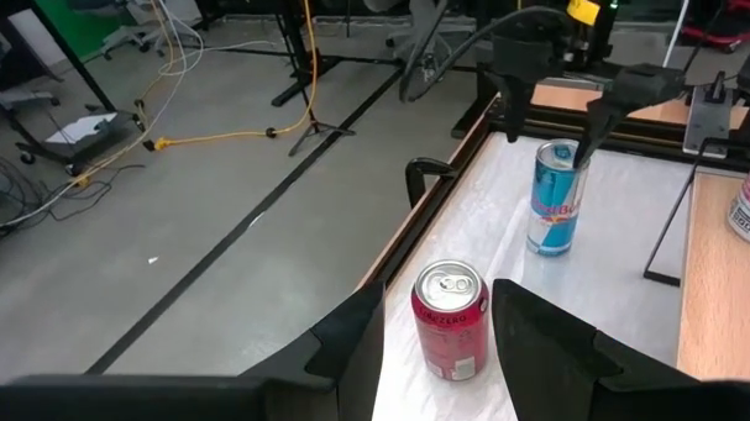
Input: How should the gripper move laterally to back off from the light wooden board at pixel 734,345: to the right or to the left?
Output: Left
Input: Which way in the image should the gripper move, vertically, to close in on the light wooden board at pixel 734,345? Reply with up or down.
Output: Down
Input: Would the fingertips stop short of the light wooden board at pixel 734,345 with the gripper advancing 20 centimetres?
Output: Nope
